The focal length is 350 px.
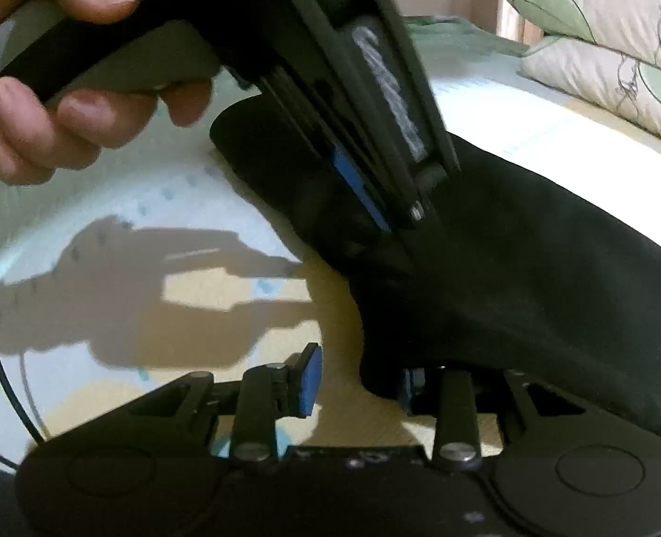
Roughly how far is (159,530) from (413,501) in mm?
40

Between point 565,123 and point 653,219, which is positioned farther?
point 565,123

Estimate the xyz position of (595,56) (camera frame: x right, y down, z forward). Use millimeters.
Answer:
(401, -338, 345)

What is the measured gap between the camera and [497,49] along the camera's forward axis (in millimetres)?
610

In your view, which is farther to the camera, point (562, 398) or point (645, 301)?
point (645, 301)

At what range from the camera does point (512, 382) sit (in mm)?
78

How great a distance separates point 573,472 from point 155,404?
0.299 feet

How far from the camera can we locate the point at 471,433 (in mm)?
60

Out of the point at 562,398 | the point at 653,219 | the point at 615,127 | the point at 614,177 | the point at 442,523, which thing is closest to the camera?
the point at 442,523

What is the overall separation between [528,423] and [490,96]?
463 mm

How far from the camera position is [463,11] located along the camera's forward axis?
30.81 inches

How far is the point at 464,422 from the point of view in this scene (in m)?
0.06

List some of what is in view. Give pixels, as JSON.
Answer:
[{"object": "pants", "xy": [559, 278]}]

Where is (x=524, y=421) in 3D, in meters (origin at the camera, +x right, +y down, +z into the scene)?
(0.040, 0.032, 0.059)

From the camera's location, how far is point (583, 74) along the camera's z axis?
375 mm

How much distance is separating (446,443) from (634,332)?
0.512ft

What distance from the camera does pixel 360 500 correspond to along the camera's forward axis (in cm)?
4.6

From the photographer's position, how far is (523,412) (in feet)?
0.21
